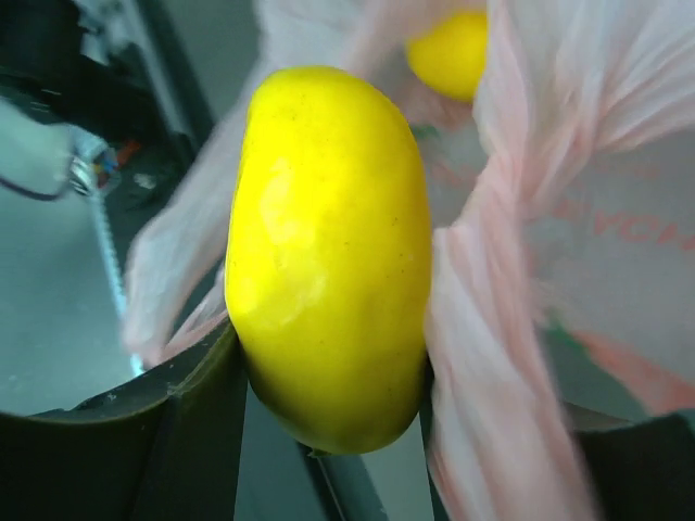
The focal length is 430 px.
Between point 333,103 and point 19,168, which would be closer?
point 333,103

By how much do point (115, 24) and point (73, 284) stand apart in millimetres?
305

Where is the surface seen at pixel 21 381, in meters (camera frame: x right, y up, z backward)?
(-0.345, -0.124, -0.444)

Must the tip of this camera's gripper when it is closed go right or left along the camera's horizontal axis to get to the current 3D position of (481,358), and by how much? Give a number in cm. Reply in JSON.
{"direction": "right", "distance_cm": 3.3}

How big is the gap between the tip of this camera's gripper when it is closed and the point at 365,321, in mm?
50

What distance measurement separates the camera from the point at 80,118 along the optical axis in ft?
1.236

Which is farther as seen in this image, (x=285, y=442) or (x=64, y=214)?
(x=64, y=214)

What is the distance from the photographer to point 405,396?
11.1 centimetres

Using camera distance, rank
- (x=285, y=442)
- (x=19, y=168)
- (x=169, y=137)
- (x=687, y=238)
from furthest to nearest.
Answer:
(x=19, y=168) → (x=169, y=137) → (x=285, y=442) → (x=687, y=238)

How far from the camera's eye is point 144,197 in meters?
0.405

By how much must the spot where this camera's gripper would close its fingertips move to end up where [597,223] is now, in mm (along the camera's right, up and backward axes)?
(151, 44, -100)

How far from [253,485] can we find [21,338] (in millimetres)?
340

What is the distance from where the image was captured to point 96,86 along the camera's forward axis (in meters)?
0.372

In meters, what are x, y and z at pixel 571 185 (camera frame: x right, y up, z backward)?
(0.138, 0.049, -0.259)

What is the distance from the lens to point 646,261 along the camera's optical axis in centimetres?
23.4

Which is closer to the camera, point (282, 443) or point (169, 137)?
point (282, 443)

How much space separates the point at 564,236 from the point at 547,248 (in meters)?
0.012

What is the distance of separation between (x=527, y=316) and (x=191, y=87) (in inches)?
17.08

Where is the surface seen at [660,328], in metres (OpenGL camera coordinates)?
(0.168, -0.034, -0.226)

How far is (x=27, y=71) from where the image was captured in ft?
1.015

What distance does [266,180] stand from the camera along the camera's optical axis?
0.106 metres

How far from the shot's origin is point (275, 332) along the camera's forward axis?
0.342 feet

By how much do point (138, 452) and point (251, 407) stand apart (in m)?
0.275

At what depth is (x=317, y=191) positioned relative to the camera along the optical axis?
101mm

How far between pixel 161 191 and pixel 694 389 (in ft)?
1.374

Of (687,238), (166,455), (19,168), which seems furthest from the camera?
(19,168)

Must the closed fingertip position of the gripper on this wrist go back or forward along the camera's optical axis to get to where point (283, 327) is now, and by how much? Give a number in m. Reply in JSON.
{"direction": "back", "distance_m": 0.046}
